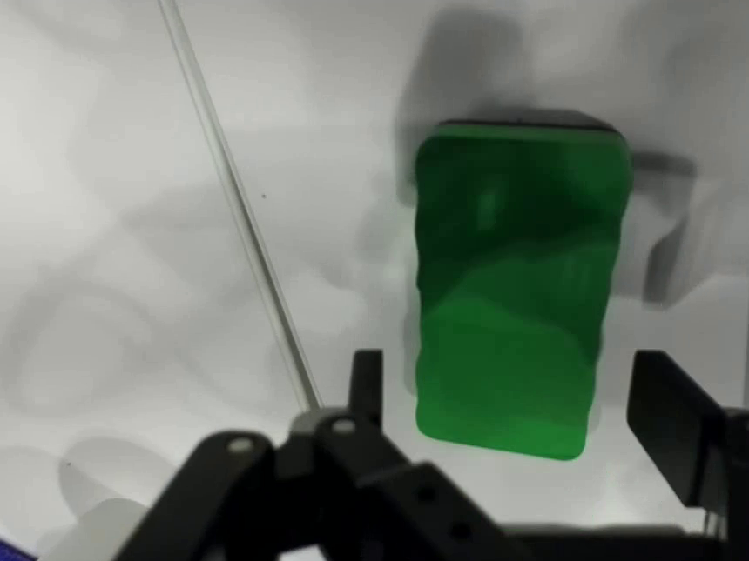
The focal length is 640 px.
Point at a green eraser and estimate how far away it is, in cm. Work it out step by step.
Location: (524, 185)
Opposite edges: (418, 287), (609, 294)
Apparent size = √((609 - 418)² + (294 - 287)²) = 191 px
Physical size ≈ 5.5 cm
Distance = focal length · physical size / apparent size = 640 · 5.5 / 191 = 18.4 cm
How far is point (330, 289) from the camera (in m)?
0.22
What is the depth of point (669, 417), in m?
0.14
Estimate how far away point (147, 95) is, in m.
0.20
